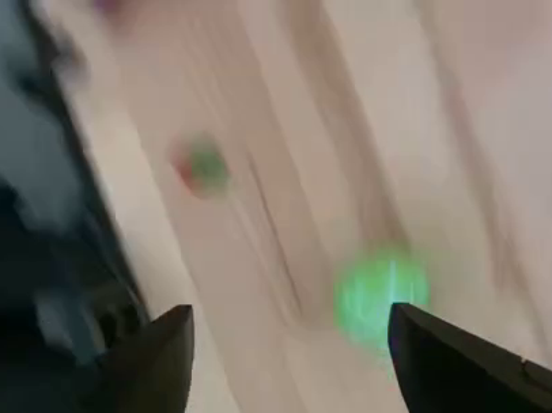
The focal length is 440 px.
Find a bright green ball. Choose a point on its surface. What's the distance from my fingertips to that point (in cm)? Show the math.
Where the fingertips would meet: pixel (290, 322), depth: about 10.9 cm
Bright green ball: pixel (386, 279), depth: about 21.3 cm
Forward = object depth - fingertip depth = 21.3 - 10.9 = 10.4 cm
Right of the fingertips: about 5.7 cm
Down from the fingertips: about -0.3 cm
Distance = sqrt(forward^2 + right^2 + down^2) = sqrt(10.4^2 + 5.7^2 + (-0.3)^2) = 11.9 cm
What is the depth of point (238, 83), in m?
0.268
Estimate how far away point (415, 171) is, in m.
0.237
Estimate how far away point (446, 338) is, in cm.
8.3
